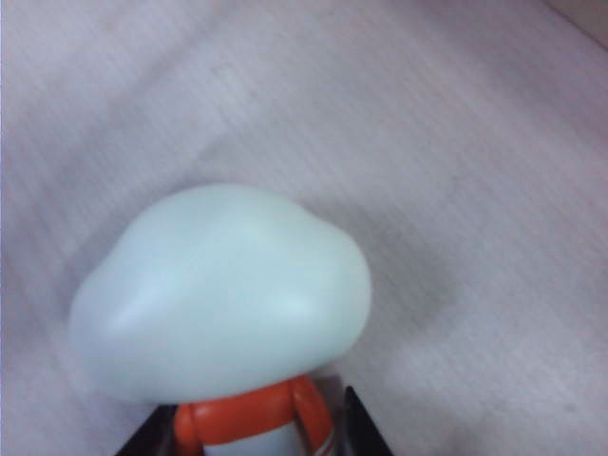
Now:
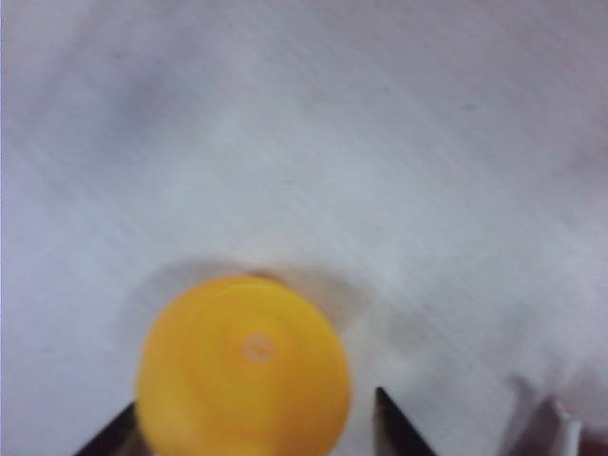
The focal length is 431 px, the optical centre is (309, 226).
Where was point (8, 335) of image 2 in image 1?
out of view
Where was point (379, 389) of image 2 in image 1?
on the gripper
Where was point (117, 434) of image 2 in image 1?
on the gripper
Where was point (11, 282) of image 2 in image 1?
out of view
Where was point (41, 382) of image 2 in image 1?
out of view
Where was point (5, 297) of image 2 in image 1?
out of view
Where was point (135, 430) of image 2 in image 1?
on the gripper
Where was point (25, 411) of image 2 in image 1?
out of view
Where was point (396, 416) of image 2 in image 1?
on the gripper
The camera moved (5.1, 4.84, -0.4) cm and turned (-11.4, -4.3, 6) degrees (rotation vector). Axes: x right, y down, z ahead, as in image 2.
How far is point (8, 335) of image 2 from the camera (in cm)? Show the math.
Same point in image 1: out of view, so can't triangulate
Depth by eye ≈ 12.9 cm
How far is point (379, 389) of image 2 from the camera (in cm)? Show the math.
Same point in image 1: it moves with the camera, so can't triangulate
Depth by eye ≈ 11.7 cm
